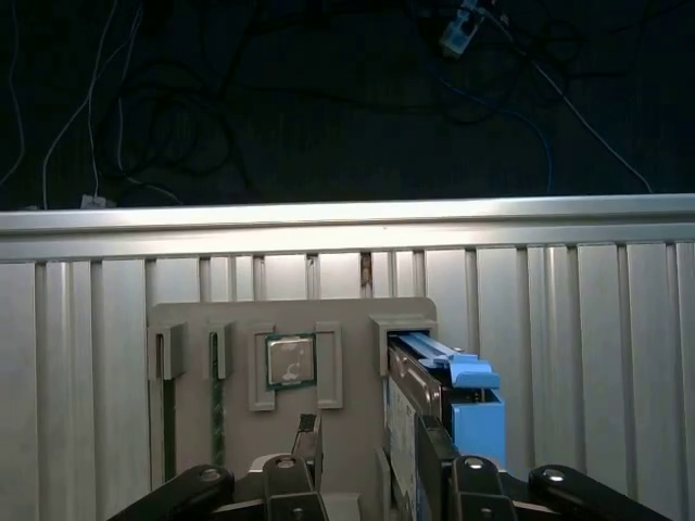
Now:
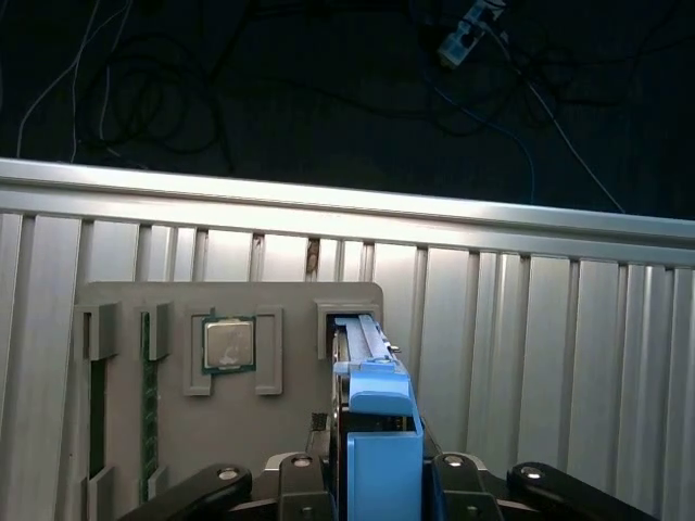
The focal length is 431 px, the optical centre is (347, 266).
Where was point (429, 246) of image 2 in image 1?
[477, 248]
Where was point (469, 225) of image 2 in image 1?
[511, 222]
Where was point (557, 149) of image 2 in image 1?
[570, 125]
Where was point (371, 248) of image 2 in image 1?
[421, 255]
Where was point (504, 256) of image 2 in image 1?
[551, 249]
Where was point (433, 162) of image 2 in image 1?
[447, 153]
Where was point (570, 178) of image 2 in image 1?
[586, 153]
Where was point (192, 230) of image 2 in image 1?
[249, 258]
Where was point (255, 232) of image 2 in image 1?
[308, 253]
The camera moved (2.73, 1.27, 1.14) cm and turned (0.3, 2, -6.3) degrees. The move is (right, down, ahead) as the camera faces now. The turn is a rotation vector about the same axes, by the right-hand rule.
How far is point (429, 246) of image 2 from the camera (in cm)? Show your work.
Same point in image 1: (477, 248)
Lens distortion: small
With the camera's turn undone = (477, 248) rotated by (-0.3, -2, 6.3) degrees = (462, 264)
Disparity in x = 462 − 429 = 33 px
Pixels from centre = 462 − 347 = 115 px
Depth = (focal length × move right − pixels from centre × move ahead) ÷ disparity = (431 × 2.73 − 115 × 1.14) ÷ 33 = (1176.63 − 131.1) ÷ 33 = 1045.53 ÷ 33 = 31.7 cm
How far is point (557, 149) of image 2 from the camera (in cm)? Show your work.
Same point in image 1: (570, 125)
Lens distortion: small
With the camera's turn undone = (570, 125) rotated by (-0.3, -2, 6.3) degrees = (565, 154)
Disparity in x = 565 − 557 = 8 px, too small to triangulate
Estimated depth ≈ 121.3 cm
